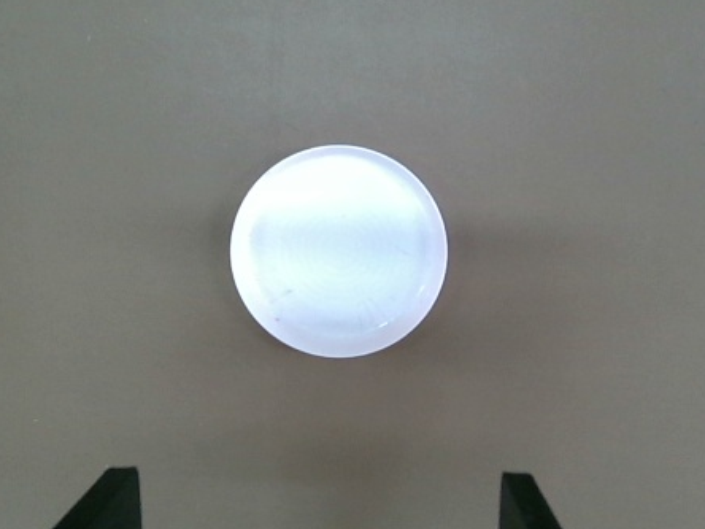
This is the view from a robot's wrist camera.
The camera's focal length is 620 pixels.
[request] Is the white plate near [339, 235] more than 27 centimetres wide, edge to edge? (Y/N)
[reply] N.
